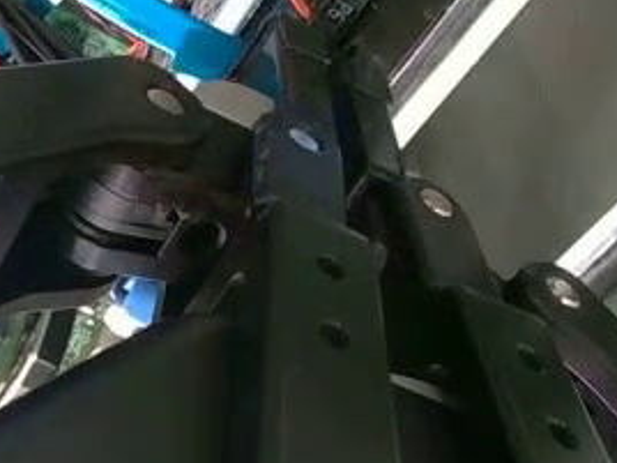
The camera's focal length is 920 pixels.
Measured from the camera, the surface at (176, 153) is 11 cm away.
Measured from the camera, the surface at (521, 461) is 9 cm away.
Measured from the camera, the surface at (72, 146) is 10 cm away.
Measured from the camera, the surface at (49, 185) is 10 cm away.
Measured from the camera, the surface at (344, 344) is 9 cm away.
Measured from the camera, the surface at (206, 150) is 12 cm away.
